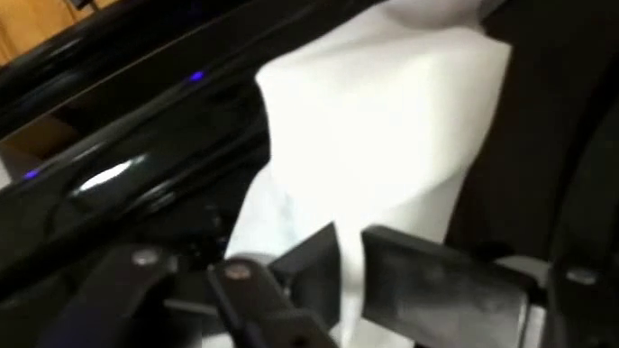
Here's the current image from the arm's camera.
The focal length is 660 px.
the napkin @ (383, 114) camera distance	14.5cm
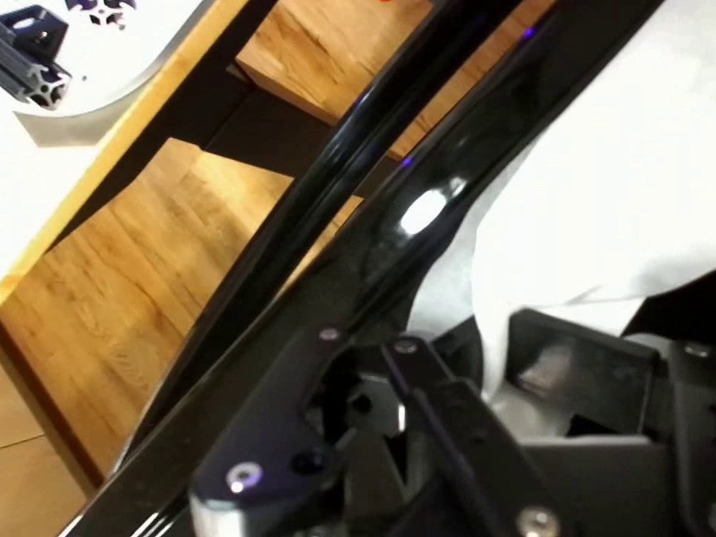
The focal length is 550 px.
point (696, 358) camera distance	10.7cm
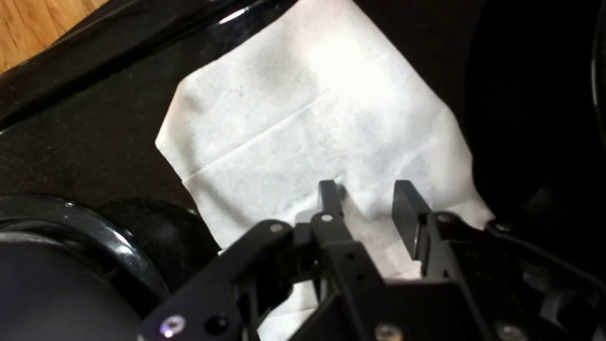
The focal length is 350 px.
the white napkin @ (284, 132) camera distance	18.2cm
